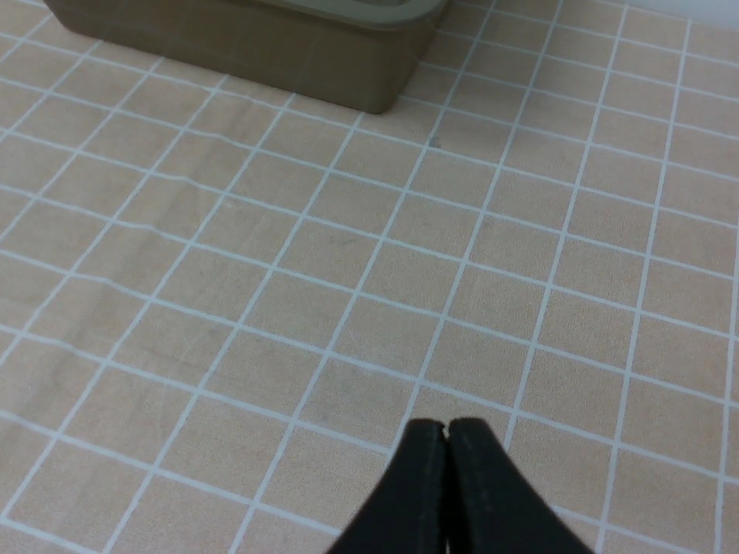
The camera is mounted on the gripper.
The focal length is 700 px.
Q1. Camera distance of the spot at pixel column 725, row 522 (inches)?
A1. approximately 11.5 inches

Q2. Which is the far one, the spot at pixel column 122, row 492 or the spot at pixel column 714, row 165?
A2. the spot at pixel column 714, row 165

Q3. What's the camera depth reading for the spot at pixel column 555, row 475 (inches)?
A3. approximately 12.1 inches

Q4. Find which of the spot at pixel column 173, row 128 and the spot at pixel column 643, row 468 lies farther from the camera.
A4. the spot at pixel column 173, row 128

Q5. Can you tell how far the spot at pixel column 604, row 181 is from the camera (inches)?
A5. approximately 16.4 inches

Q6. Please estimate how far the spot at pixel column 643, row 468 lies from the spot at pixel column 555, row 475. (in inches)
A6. approximately 1.6 inches

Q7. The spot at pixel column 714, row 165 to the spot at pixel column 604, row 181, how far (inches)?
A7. approximately 2.9 inches

